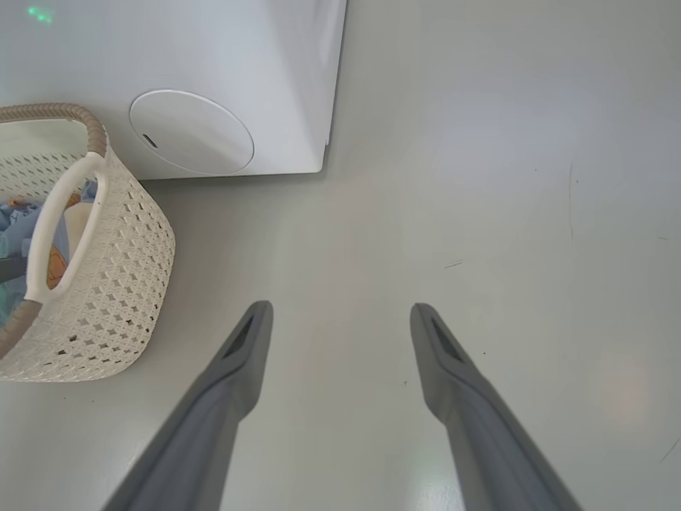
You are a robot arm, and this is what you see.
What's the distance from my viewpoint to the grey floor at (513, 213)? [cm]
31.8
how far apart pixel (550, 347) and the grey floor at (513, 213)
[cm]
11.9
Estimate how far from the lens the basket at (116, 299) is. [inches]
10.3
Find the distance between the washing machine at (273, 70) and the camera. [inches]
9.4
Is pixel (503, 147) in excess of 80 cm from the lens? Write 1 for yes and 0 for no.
0
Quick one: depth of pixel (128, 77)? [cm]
24.8
